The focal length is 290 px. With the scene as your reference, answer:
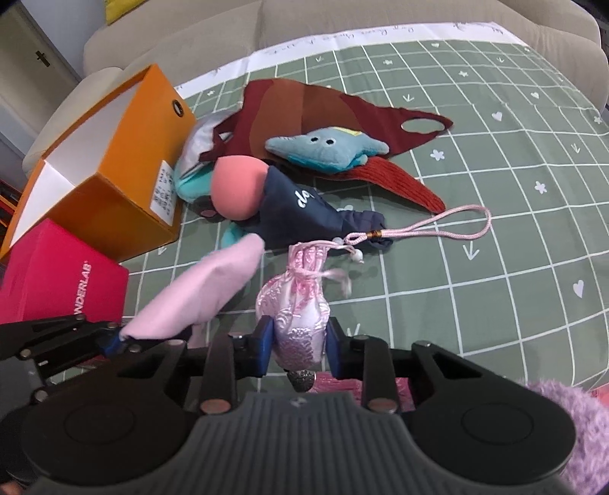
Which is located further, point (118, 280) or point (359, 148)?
point (118, 280)

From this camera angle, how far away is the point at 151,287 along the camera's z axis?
251 mm

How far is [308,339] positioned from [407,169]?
6.70 inches

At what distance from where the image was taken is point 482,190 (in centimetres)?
19.6

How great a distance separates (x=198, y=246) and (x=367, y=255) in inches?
5.96

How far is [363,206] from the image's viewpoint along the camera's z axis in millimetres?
221

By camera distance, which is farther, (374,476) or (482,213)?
(482,213)

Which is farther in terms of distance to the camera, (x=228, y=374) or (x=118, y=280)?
(x=118, y=280)

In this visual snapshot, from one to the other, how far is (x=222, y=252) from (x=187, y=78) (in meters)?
0.522

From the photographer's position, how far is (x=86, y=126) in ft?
0.997

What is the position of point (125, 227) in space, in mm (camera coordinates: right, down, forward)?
(-162, -28, 229)

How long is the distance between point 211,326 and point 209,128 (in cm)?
18.3

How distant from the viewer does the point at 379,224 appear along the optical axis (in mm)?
196

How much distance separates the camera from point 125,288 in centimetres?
26.0

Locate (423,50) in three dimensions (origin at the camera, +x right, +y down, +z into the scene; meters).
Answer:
(0.176, -0.295, 0.302)

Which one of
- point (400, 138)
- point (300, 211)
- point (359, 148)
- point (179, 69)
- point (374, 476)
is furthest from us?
point (179, 69)

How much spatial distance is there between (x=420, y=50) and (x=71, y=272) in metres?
0.500

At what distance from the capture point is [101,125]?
0.314m

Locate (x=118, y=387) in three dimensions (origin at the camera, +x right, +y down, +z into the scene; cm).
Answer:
(-5.0, 3.6, 6.1)

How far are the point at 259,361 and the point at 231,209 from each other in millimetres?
129

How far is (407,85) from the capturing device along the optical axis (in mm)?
274

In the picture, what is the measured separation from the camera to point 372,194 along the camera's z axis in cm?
22.3

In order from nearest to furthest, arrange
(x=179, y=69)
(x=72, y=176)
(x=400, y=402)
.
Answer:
(x=400, y=402), (x=72, y=176), (x=179, y=69)
